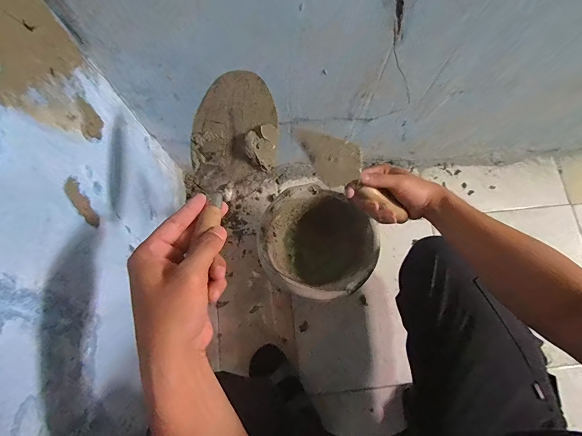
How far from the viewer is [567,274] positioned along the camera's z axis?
403 mm

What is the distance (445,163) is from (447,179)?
0.048m

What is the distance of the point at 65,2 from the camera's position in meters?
0.380

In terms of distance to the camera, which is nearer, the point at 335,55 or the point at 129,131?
the point at 335,55

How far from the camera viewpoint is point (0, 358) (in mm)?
275

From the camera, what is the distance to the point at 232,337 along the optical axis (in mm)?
800

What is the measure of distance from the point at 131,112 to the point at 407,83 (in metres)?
0.502

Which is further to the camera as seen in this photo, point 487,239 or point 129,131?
point 129,131

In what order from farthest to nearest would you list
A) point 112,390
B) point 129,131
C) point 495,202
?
point 495,202 > point 129,131 > point 112,390

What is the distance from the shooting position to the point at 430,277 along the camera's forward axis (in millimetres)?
597

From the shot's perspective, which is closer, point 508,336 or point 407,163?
point 508,336

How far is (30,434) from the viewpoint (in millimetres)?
299

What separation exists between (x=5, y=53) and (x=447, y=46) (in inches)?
22.64

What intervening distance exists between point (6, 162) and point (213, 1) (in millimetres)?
292

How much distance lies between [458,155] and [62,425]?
1.005 meters

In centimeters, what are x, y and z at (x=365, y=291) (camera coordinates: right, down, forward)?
(19.2, 18.9, 83.7)

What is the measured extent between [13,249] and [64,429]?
0.202 m

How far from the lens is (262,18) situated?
0.436 meters

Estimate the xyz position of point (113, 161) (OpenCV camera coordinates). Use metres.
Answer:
(-0.273, -0.088, 0.501)

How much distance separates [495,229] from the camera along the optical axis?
1.502 ft

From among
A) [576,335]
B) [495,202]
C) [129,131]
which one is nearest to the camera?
[576,335]

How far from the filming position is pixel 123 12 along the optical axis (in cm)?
40.3

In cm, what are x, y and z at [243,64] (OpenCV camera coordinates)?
(-7.4, -23.8, 50.4)
